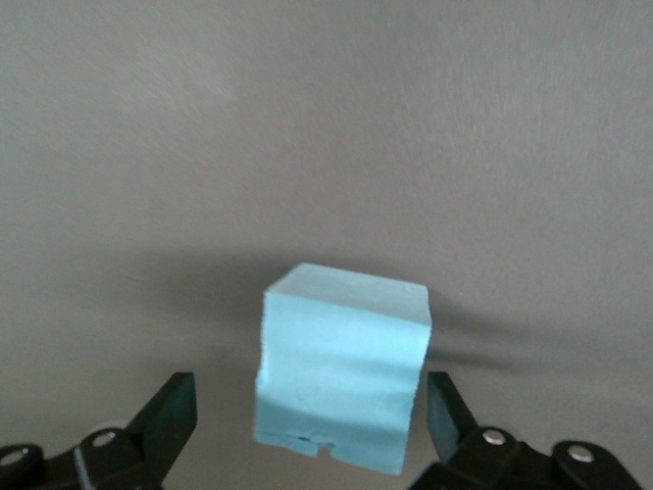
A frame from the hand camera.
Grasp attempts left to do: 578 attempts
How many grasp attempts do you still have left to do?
I have 578 attempts left to do.
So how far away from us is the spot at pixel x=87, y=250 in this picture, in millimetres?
214
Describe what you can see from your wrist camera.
A light blue, roughly cube-shaped block with a small notch in its lower edge sits against a plain grey surface. Two black gripper fingers with silver screws reach in from the bottom corners, one on each side of it. Soft shadows spread to the left and right of it.
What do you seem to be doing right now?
I seem to be reaching to grasp a light blue block between my gripper's fingers.
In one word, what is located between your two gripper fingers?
Block
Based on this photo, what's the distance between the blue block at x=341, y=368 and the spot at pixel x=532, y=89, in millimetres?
142
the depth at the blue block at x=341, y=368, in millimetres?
134
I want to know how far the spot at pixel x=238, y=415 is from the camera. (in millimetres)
214
